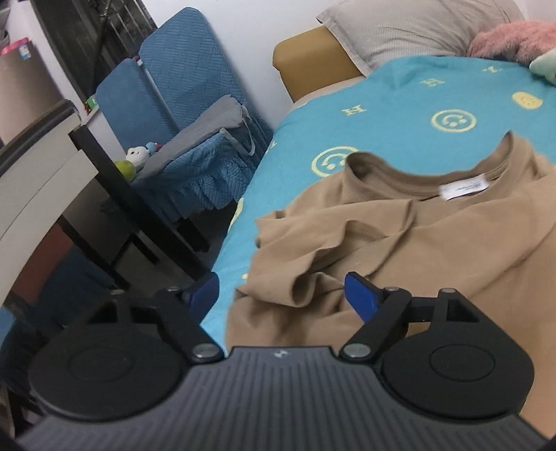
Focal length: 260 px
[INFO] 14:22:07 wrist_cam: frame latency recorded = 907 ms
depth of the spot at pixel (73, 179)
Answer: 41.1 cm.
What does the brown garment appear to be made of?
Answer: Soft woven or knitted fabric
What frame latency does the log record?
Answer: 907 ms
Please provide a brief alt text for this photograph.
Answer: Brown garment lying on a bed
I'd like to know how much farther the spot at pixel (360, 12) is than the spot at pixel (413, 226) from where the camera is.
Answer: 36.3 cm.
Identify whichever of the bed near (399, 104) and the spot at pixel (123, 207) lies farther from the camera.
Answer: The spot at pixel (123, 207).
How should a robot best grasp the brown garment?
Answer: Gently pinch a raised fold
